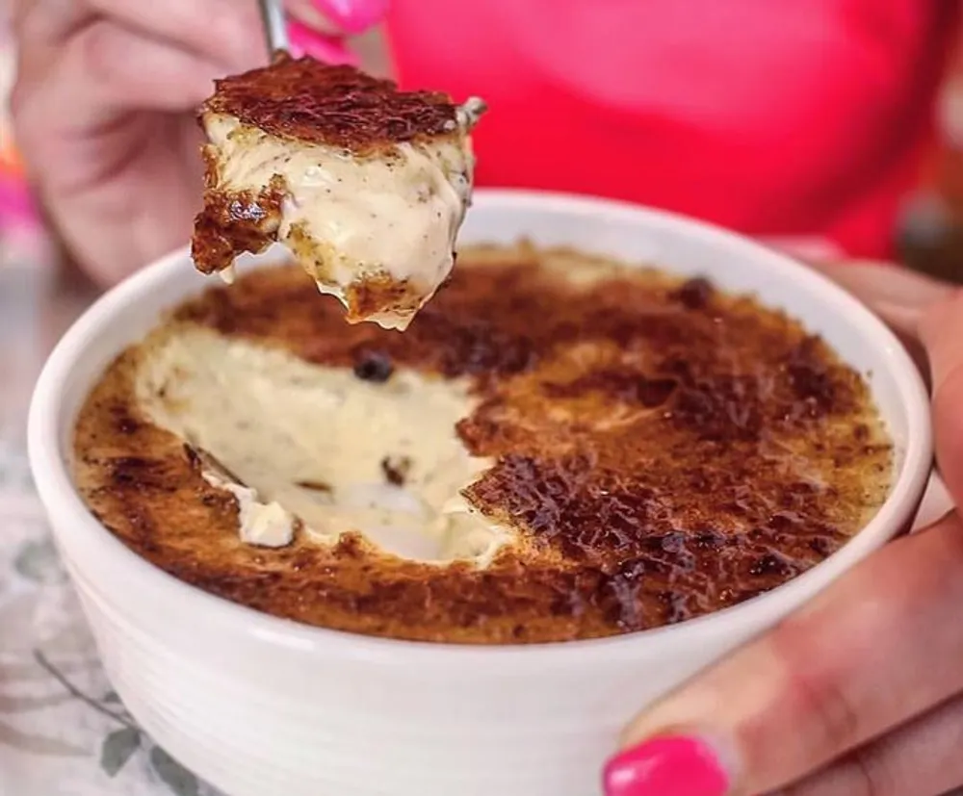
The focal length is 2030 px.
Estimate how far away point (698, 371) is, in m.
0.26
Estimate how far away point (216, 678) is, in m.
0.20
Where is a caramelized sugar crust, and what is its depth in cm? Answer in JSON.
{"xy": [573, 440], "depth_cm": 24.0}
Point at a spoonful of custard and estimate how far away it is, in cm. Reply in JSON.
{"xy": [336, 182], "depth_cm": 21.8}
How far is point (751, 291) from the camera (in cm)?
27.4
